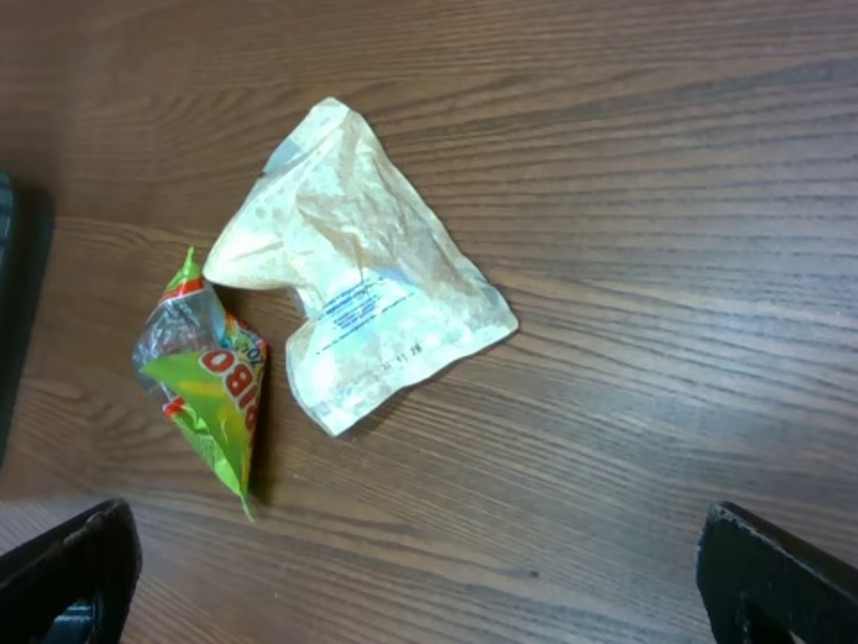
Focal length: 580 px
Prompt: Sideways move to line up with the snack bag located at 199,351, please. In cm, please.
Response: 15 left

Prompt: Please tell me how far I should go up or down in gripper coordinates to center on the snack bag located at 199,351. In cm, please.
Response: 11 down

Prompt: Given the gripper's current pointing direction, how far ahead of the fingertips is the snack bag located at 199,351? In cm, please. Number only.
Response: 28

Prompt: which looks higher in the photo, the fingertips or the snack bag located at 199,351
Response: the snack bag located at 199,351

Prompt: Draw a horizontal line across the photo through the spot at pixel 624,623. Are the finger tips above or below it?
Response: above

